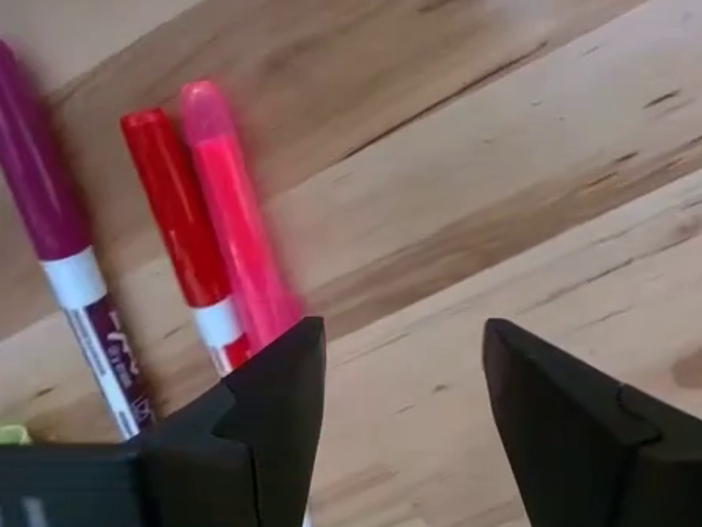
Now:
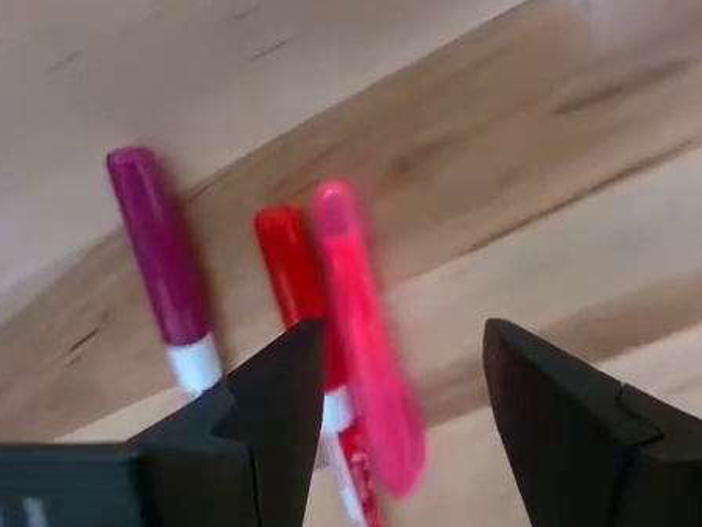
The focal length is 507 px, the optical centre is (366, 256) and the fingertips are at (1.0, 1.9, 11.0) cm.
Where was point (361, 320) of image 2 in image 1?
[243, 233]
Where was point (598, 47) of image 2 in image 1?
out of view
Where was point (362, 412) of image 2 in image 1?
[250, 328]
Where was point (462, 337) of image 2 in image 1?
[349, 247]
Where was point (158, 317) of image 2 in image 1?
[31, 232]
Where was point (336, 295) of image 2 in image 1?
[216, 207]
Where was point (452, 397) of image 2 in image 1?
[344, 311]
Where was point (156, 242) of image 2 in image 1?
[21, 146]
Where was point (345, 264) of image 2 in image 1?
[222, 173]
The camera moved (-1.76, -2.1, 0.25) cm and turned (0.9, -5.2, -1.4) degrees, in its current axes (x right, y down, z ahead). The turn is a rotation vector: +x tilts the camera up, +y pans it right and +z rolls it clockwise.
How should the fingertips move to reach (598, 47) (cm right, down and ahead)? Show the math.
In image 1: out of view, so can't triangulate
Depth: about 10.2 cm
Right of the camera = (x - centre x) * depth / focal length = (598 - 366) * 10.2 / 507 = 4.7 cm
Down from the camera = (y - centre y) * depth / focal length = (47 - 256) * 10.2 / 507 = -4.2 cm
Offset = (right, down, depth) - fingertips = (4.7, -4.2, 10.2) - (1.0, 1.9, 11.0) = (3.7, -6.1, -0.8) cm
Between the fingers? no
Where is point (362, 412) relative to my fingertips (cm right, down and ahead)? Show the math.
In image 1: (250, 328)
Lens distortion: small
Without the rotation = (250, 328) rotated by (-0.9, 5.2, 1.4) degrees = (296, 333)
Disparity in y = 333 - 412 = -79 px
Pixels from centre = 333 - 256 = 77 px
Depth = (focal length * move down - pixels from centre * move ahead) / disparity = (507 * (-2.1) - 77 * 0.25) / (-79) = (-1064.7 - 19.25) / (-79) = -1083.95 / (-79) = 13.7 cm
Right of the camera = (x - centre x) * depth / focal length = (362 - 366) * 13.7 / 507 = -0.1 cm
Down from the camera = (y - centre y) * depth / focal length = (412 - 256) * 13.7 / 507 = 4.2 cm
Offset = (right, down, depth) - fingertips = (-0.1, 4.2, 13.7) - (1.0, 1.9, 11.0) = (-1.1, 2.3, 2.7) cm
Between the fingers? no
